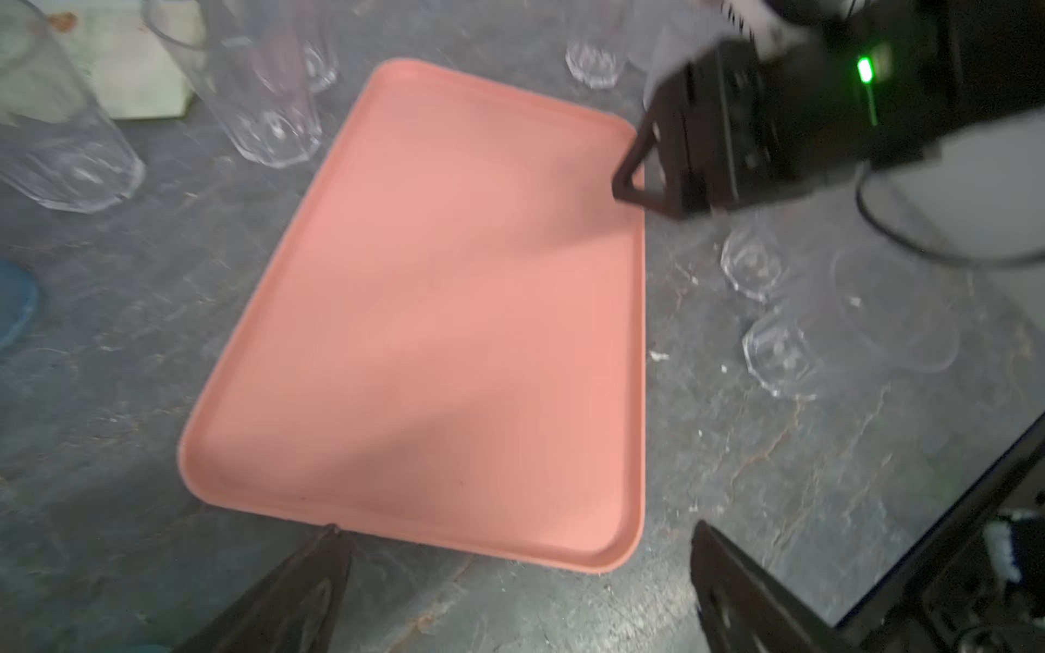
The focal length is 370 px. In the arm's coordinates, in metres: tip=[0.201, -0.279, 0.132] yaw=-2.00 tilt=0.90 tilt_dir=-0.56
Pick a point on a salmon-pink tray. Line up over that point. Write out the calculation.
Salmon-pink tray: pixel (422, 402)
Where the gripper would land: (478, 525)
Error right in the picture ≈ -0.039 m
Error up in the picture ≈ 0.068 m
Picture right, in the arm's axes = (cos(yaw), sin(yaw)) = (cos(-2.00), sin(-2.00)) = (-0.416, -0.909)
Picture up, in the arm's axes = (-sin(yaw), cos(yaw)) = (0.909, -0.416)
Move = error right * picture right + error up * picture up = -0.039 * (-0.416, -0.909) + 0.068 * (0.909, -0.416) = (0.078, 0.007) m
Target = tip + move = (0.201, -0.279) + (0.078, 0.007) = (0.279, -0.272) m
Length of the move = sqrt(0.078^2 + 0.007^2) = 0.078 m
Lined up before the move (within 0.02 m)? 0.078 >= 0.02, so no
